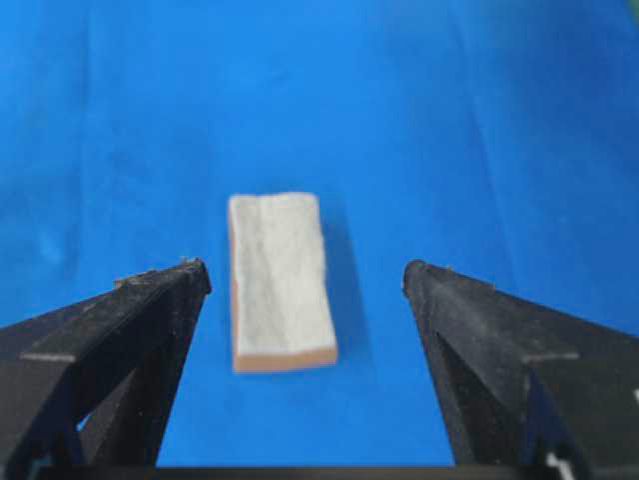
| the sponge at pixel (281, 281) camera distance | 38 cm |
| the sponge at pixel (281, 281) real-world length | 11 cm |
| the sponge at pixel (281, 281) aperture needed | 5 cm |
